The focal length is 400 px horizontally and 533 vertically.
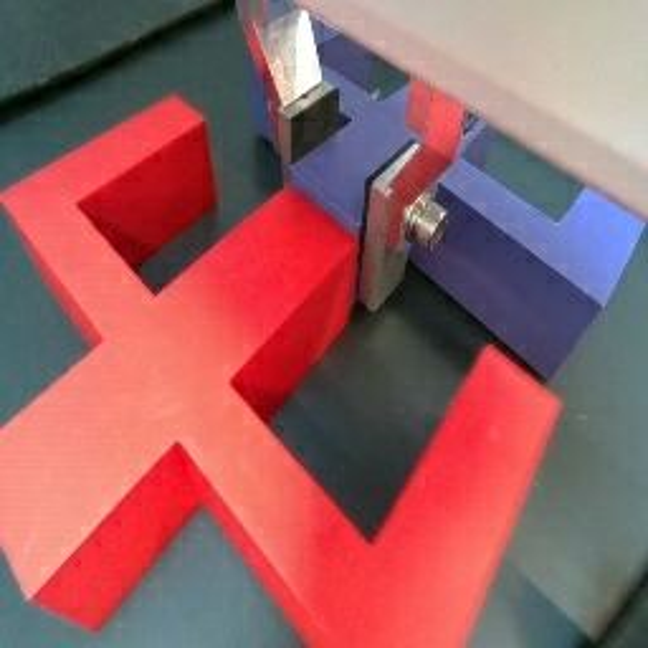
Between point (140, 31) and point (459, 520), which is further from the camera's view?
point (140, 31)

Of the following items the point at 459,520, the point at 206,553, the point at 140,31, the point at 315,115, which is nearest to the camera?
the point at 459,520

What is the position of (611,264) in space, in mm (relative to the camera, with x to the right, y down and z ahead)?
(94, -15, 126)

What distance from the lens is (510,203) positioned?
0.137m

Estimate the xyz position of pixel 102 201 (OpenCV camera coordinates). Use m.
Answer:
(-0.071, -0.031, 0.131)

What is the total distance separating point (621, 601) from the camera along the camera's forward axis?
105 mm

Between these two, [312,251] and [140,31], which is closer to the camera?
[312,251]

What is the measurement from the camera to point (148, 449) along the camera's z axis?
0.087 metres

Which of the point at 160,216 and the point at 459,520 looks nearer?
the point at 459,520

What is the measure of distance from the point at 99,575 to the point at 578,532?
0.412 feet

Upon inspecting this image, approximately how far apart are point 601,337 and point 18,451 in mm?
182

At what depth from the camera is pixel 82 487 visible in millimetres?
82

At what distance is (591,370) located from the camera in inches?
5.49

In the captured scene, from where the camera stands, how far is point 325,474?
11.7 cm

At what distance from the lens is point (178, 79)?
22.0 centimetres

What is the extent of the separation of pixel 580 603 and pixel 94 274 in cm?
14.7

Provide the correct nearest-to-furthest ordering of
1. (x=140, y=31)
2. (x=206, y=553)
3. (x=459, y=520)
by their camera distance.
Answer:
1. (x=459, y=520)
2. (x=206, y=553)
3. (x=140, y=31)

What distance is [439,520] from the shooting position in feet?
0.269

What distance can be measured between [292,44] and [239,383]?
0.283ft

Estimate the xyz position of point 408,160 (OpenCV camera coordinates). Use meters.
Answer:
(0.026, -0.035, 0.112)

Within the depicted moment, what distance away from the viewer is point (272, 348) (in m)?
0.106

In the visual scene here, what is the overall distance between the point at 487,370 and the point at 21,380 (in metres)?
0.142
